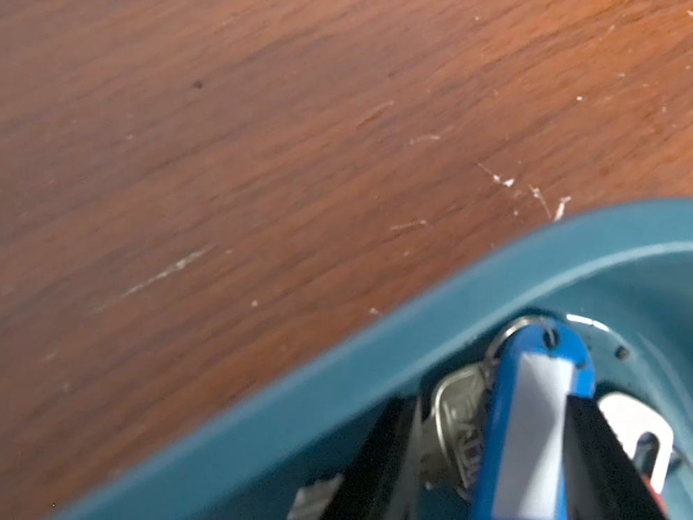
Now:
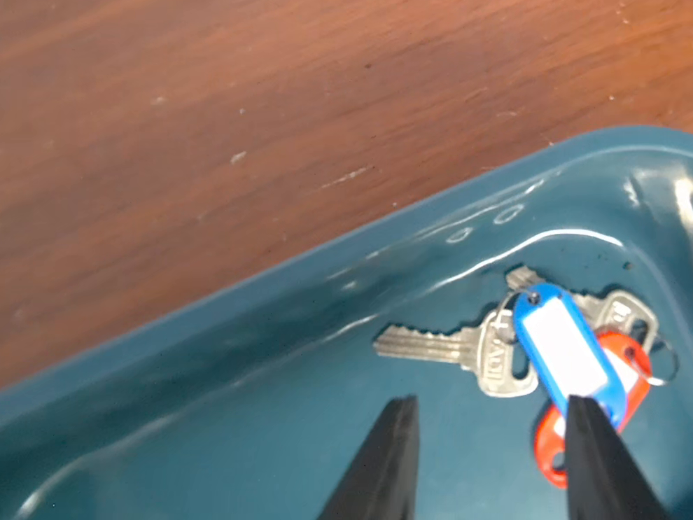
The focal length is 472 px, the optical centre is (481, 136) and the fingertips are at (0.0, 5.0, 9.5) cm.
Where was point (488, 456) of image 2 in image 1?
out of view
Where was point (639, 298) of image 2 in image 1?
[642, 400]
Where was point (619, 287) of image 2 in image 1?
[612, 388]
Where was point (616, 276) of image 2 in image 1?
[606, 370]
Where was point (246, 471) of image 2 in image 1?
out of view
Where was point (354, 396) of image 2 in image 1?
out of view
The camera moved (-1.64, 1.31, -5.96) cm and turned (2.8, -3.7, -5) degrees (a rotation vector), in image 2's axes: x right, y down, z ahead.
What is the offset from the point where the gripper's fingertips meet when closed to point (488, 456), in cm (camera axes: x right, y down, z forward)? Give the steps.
In image 1: out of view, so can't triangulate
Estimated depth ≈ 14.5 cm
Right of the camera ≈ 0.2 cm
Down from the camera ≈ 9.1 cm
From the fingertips = (right, down, depth) - fingertips = (0.2, 9.1, 14.5) - (0.0, 5.0, 9.5) = (0.2, 4.1, 5.0) cm
If I closed now, would that point be between the fingertips? no
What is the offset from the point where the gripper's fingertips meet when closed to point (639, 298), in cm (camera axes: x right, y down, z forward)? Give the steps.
In image 1: (642, 400)
Lens distortion: small
With the camera's turn undone = (642, 400) rotated by (-2.8, 3.7, 5) degrees = (656, 453)
Disparity in y = 453 - 298 = 155 px
Pixels from centre = 453 - 136 = 317 px
Depth = (focal length * move down - pixels from centre * move ahead) / disparity = (472 * 1.31 - 317 * (-5.96)) / 155 = (618.32 - (-1889.32)) / 155 = 2507.64 / 155 = 16.2 cm
Right of the camera ≈ 5.4 cm
Down from the camera ≈ 5.2 cm
From the fingertips = (right, down, depth) - fingertips = (5.4, 5.2, 16.2) - (0.0, 5.0, 9.5) = (5.4, 0.2, 6.7) cm
If I closed now, would that point be between the fingertips? no
